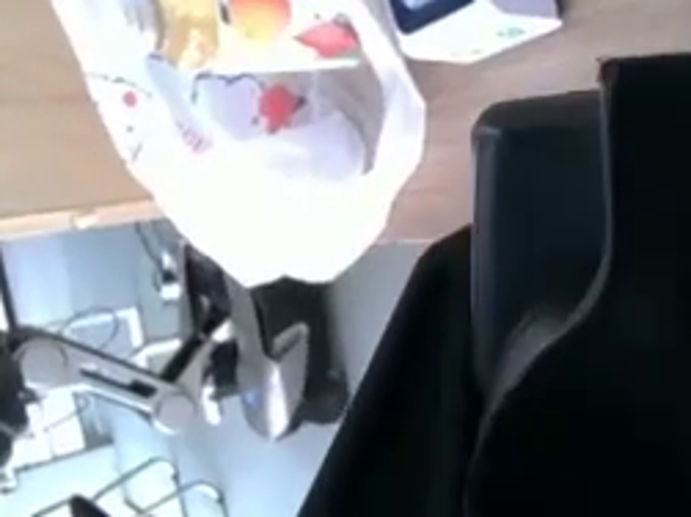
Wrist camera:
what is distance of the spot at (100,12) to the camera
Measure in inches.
approx. 27 inches
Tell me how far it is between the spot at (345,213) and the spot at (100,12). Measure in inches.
approx. 8 inches
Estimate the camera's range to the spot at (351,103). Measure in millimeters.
approx. 716 millimeters
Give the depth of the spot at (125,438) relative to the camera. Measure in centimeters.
approx. 431 centimeters
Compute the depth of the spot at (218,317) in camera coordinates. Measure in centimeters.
approx. 242 centimeters
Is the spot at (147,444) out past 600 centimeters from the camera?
no
